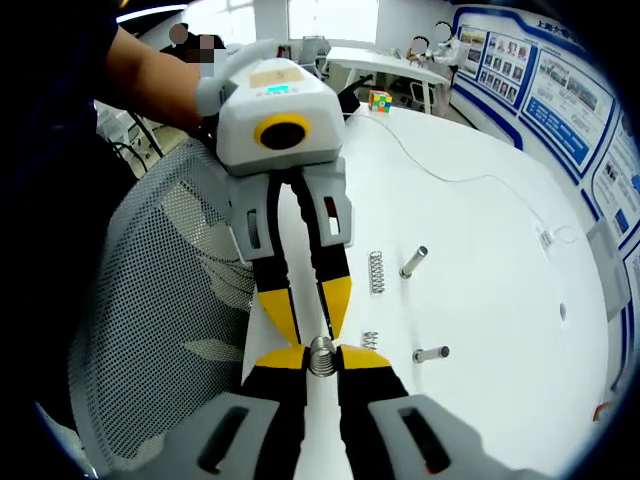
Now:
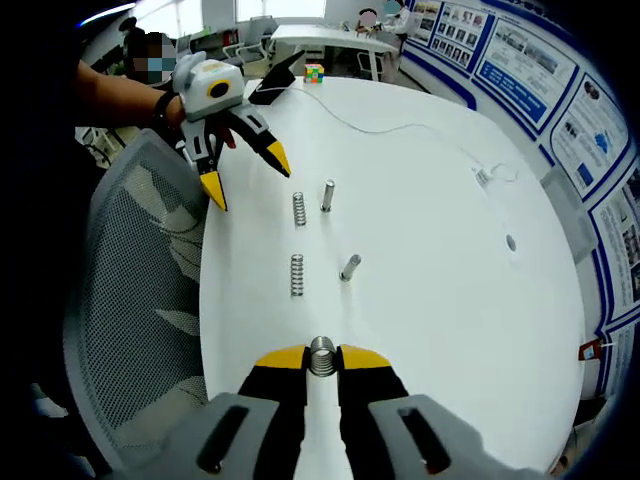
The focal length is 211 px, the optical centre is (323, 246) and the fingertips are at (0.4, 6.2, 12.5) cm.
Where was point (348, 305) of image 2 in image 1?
[417, 382]
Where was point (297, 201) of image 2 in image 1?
[374, 261]
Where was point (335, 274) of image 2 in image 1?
[409, 353]
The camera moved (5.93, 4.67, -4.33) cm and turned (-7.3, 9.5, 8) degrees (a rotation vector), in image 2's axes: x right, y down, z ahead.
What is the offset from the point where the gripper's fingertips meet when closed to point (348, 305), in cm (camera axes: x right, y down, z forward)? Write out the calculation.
In image 1: (417, 382)
Lens distortion: too large to triangulate
Depth: about 25.6 cm
Right of the camera: about 3.1 cm
Down from the camera: about 7.4 cm
From the fingertips = (right, down, depth) - fingertips = (3.1, 7.4, 25.6) - (0.4, 6.2, 12.5) = (2.7, 1.2, 13.1) cm
Between the fingers? no
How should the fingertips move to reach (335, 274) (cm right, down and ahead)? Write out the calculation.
In image 1: (409, 353)
Lens distortion: too large to triangulate
Depth: about 27.1 cm
Right of the camera = (x - centre x) * depth / focal length = (335 - 323) * 27.1 / 211 = 1.5 cm
Down from the camera = (y - centre y) * depth / focal length = (274 - 246) * 27.1 / 211 = 3.6 cm
From the fingertips = (right, down, depth) - fingertips = (1.5, 3.6, 27.1) - (0.4, 6.2, 12.5) = (1.1, -2.6, 14.6) cm
Between the fingers? no
